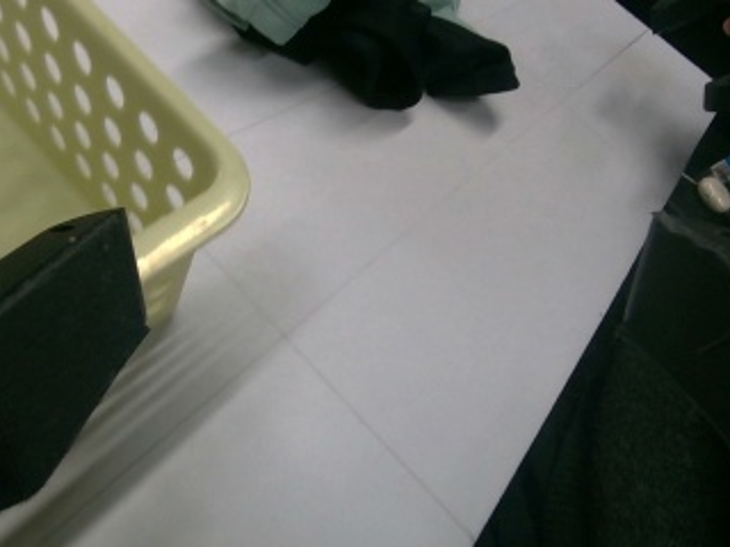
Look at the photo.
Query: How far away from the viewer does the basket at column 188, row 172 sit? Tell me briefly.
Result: The camera sees the basket at column 188, row 172 at a depth of 14.3 centimeters.
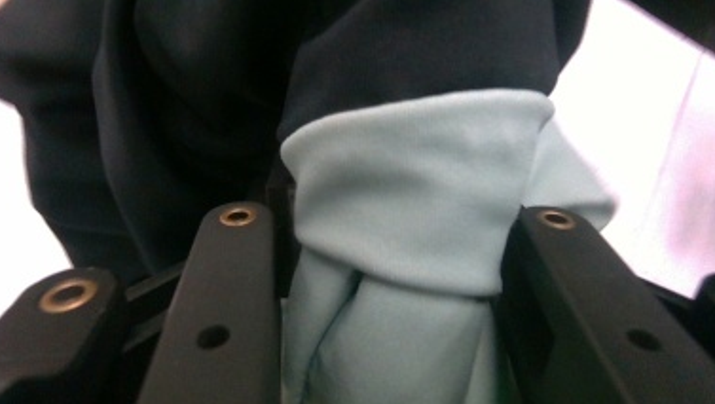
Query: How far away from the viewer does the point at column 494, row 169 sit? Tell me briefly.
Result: The camera sees the point at column 494, row 169 at a depth of 7.1 centimeters.
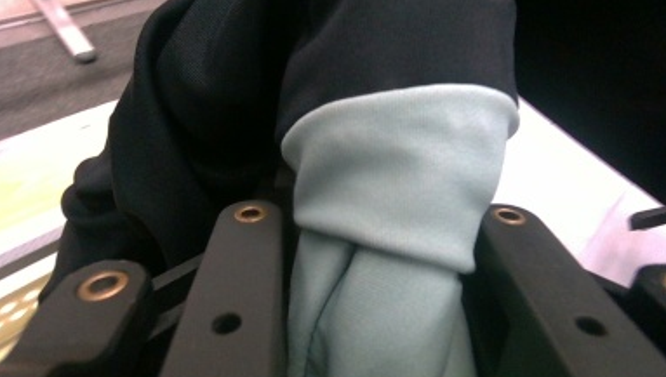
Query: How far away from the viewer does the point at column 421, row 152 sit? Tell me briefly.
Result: The camera sees the point at column 421, row 152 at a depth of 6.7 centimeters.
